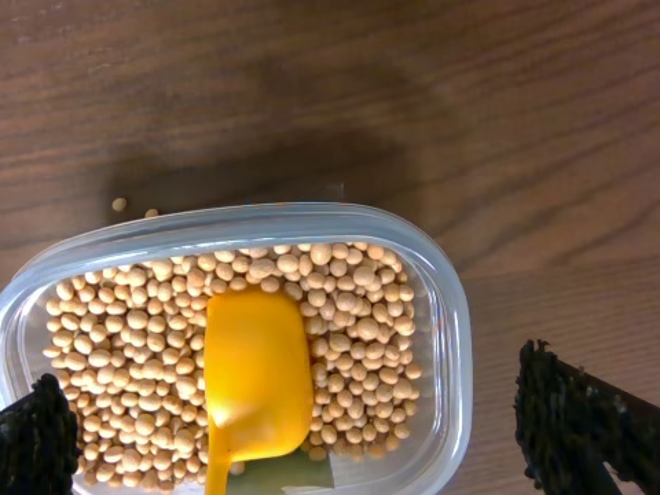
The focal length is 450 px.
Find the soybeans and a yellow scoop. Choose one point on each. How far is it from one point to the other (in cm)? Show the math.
Soybeans: pixel (117, 330), depth ≈ 16.5 cm
Yellow scoop: pixel (253, 359), depth ≈ 15.6 cm
Difference across the image ≈ 5.2 cm
Depth difference = 16.5 - 15.6 = 0.9 cm
Distance = √(difference across the image² + depth difference²) = √(5.2² + 0.9²) = 5.3 cm
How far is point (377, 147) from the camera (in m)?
0.203
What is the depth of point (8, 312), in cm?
14.5
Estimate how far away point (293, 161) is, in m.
0.204
